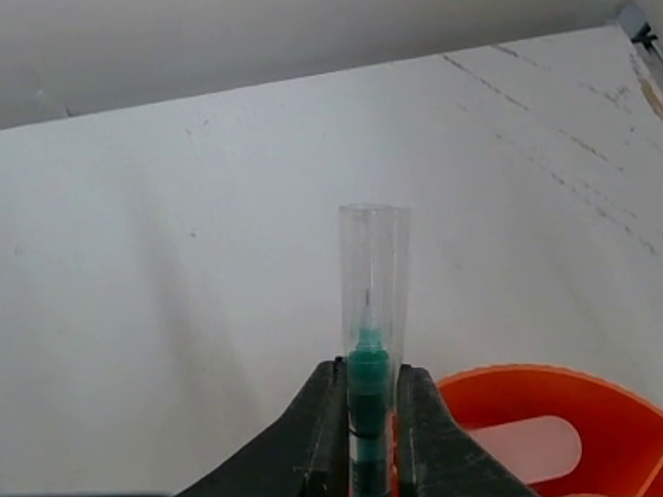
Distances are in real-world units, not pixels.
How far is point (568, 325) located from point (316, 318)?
122mm

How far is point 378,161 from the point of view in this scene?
34.5 cm

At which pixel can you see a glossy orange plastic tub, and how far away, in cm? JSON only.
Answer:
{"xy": [627, 408], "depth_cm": 20.1}

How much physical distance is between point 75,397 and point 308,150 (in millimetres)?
155

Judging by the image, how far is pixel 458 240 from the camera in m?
0.33

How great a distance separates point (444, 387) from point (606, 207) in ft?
0.67

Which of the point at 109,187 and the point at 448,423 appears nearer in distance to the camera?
the point at 448,423

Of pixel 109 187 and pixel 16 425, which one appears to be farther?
pixel 109 187

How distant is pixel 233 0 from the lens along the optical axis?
35.7 centimetres

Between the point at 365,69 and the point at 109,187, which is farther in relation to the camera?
the point at 365,69

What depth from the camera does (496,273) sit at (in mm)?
324

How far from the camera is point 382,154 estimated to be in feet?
1.14

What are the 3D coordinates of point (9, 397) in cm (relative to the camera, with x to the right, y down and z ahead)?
(-12.4, 5.8, 27.1)

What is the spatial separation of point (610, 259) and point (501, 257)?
0.199ft

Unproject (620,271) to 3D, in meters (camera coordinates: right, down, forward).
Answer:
(0.149, 0.012, 0.335)

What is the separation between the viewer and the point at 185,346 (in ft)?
0.95

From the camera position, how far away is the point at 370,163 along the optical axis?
0.34 metres

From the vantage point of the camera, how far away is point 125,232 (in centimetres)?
31.0

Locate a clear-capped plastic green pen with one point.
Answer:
(370, 373)
